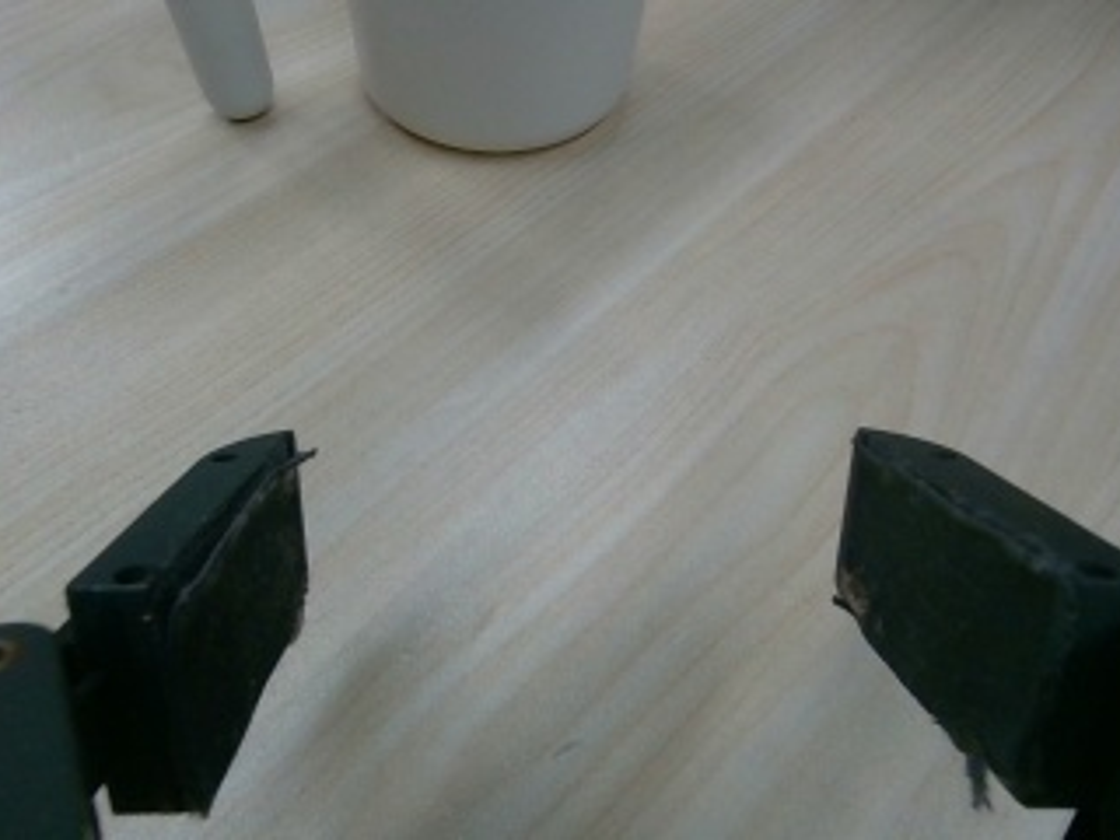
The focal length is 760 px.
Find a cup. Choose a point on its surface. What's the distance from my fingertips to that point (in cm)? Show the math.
Where the fingertips would meet: pixel (579, 470), depth ≈ 11.4 cm
Cup: pixel (495, 75), depth ≈ 16.6 cm
Ahead = object depth - fingertip depth = 16.6 - 11.4 = 5.2 cm
Right of the fingertips ≈ -1.4 cm
Down from the fingertips ≈ -8.3 cm
Total distance = sqrt(ahead^2 + right^2 + down^2) = sqrt(5.2^2 + (-1.4)^2 + (-8.3)^2) = 9.9 cm
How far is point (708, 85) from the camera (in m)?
0.205
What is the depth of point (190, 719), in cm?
6.7
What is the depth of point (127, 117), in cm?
19.0
